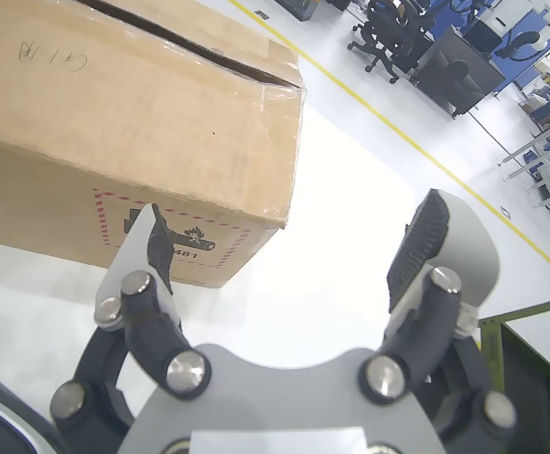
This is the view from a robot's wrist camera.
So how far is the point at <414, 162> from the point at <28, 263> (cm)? 225.4 centimeters
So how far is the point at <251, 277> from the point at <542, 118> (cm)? 816.9 centimeters
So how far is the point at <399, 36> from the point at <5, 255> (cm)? 328.6 centimeters
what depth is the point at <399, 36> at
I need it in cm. 239.3 centimeters
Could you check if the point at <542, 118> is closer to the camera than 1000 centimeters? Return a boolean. True
